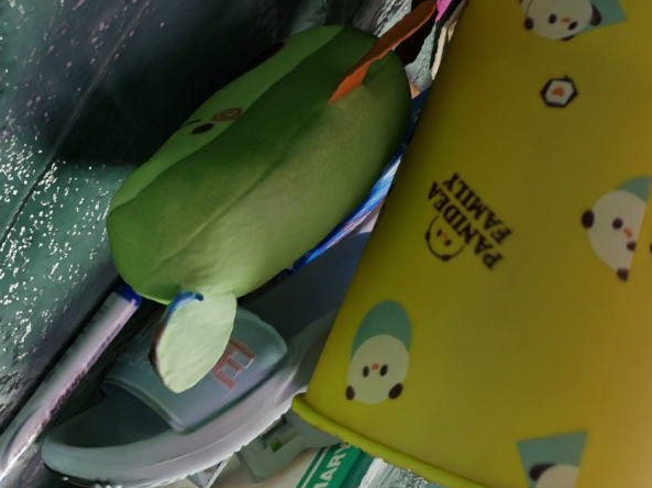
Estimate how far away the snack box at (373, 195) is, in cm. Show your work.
Edge pixels: (429, 87), (296, 270)
Real size ≈ 14.9 cm
Size in the image = sqrt((429 - 296)^2 + (270 - 87)^2) = 226 px
Focal length ≈ 1010 px
Distance from the camera = focal length * real size / size in the image = 1010 * 14.9 / 226 = 66.6 cm
